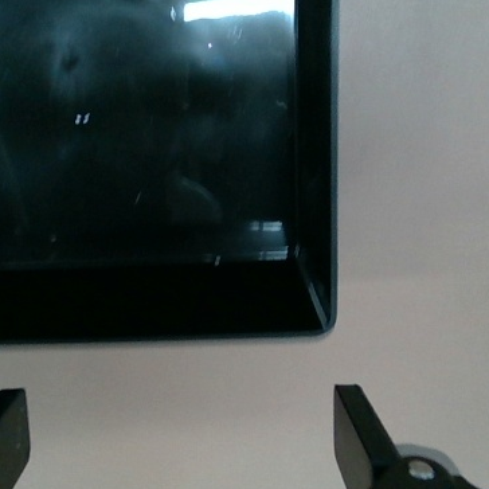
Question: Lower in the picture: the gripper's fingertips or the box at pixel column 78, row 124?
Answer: the gripper's fingertips

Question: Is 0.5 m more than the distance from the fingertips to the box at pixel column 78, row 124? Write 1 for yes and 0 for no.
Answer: 1

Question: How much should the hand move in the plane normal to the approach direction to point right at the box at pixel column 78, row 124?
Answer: 0.086 m left, then 0.094 m up

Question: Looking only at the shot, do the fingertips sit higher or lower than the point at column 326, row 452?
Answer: higher

